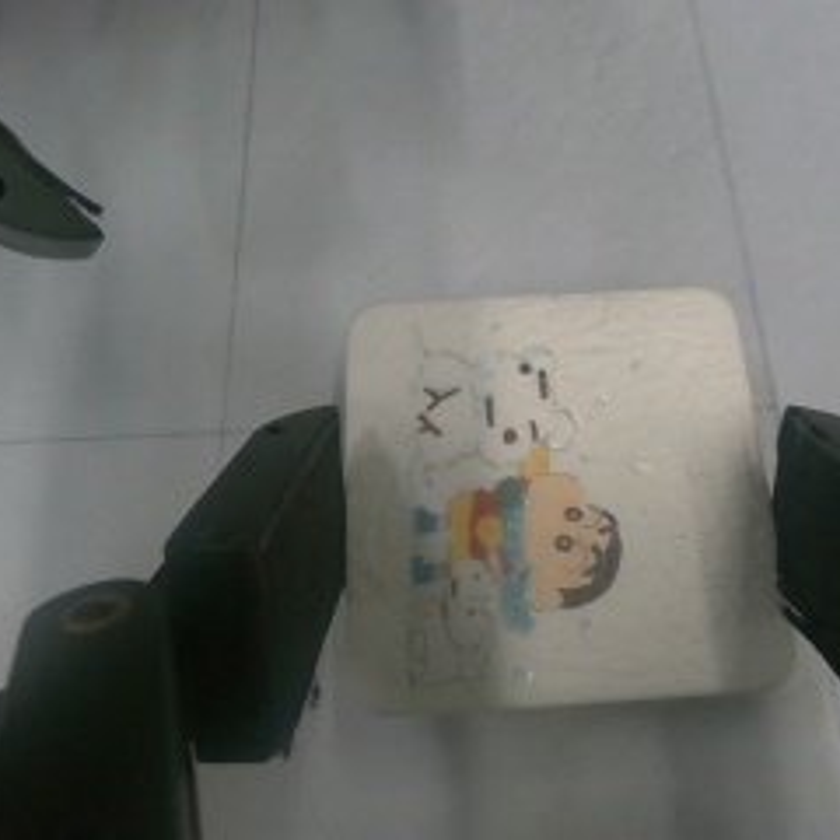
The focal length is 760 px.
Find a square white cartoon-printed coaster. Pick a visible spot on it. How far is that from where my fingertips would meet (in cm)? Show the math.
Where the fingertips would meet: at (552, 463), depth ≈ 11.2 cm
Square white cartoon-printed coaster: at (561, 551), depth ≈ 8.6 cm
Ahead = object depth - fingertip depth = 8.6 - 11.2 = -2.6 cm
Right of the fingertips ≈ -0.1 cm
Down from the fingertips ≈ 0.8 cm
Total distance = √(ahead² + right² + down²) = √((-2.6)² + (-0.1)² + 0.8²) = 2.7 cm
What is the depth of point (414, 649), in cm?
8.3
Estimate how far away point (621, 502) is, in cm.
8.8
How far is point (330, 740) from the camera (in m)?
0.110
